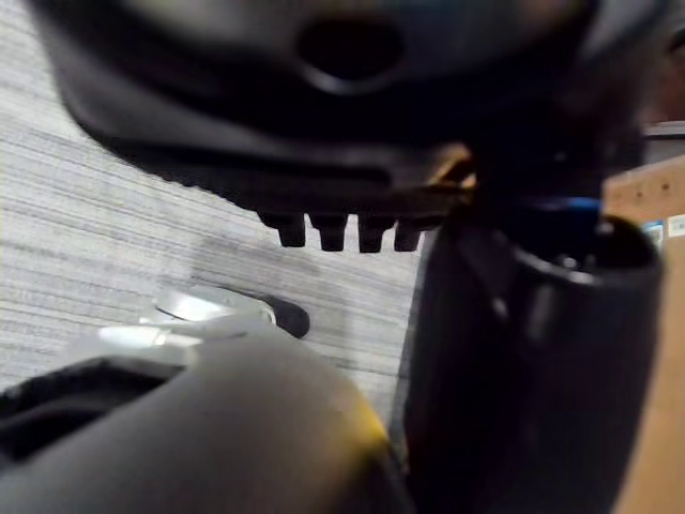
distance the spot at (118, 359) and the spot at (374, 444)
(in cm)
approximately 9.9 cm
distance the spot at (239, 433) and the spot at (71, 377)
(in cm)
approximately 5.2 cm
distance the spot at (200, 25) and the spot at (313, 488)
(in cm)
approximately 7.8 cm
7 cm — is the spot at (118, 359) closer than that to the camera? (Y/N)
N
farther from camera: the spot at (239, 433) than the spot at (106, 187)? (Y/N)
N
